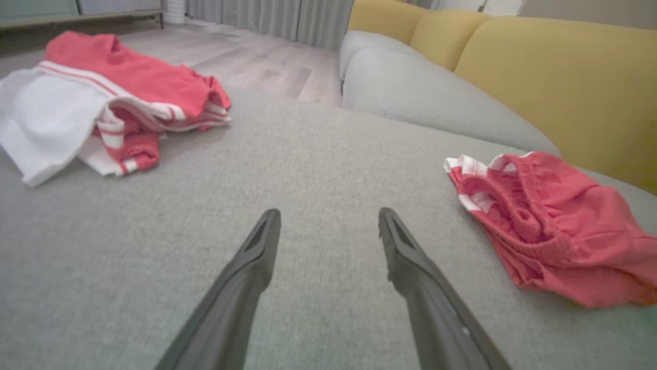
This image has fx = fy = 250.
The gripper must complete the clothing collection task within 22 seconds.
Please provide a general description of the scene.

Two dark gripper fingers extend over a grey fabric surface in an indoor room. A red and white pile of clothing lies on the left, and a red garment with white trim lies on the right. Grey and yellow upholstered cushions, a wood-look floor and a grey curtain are visible in the background.

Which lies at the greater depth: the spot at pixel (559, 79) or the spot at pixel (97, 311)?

Given the spot at pixel (559, 79) and the spot at pixel (97, 311), the farther one from the lens is the spot at pixel (559, 79).

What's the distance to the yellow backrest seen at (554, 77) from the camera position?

The yellow backrest seen at (554, 77) sits 779 millimetres from the camera.

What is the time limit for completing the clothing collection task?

22 seconds

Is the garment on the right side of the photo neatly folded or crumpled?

Crumpled

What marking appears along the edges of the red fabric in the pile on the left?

White stripes

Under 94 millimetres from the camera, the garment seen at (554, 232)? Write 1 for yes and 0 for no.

0

